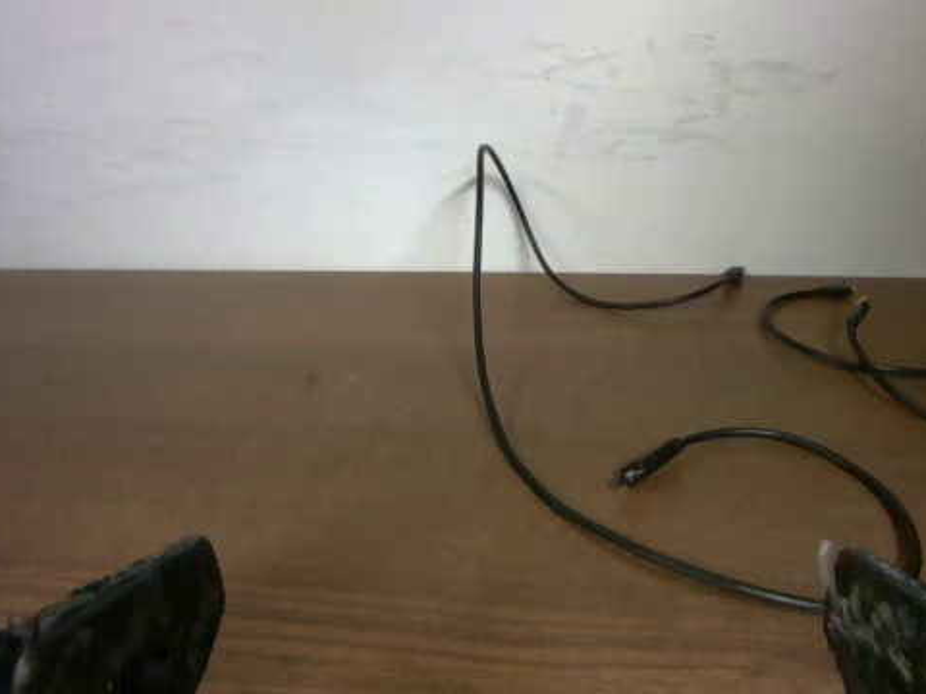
Measured from the fingertips, the small plug @ 656,459 is 28.3 cm away.
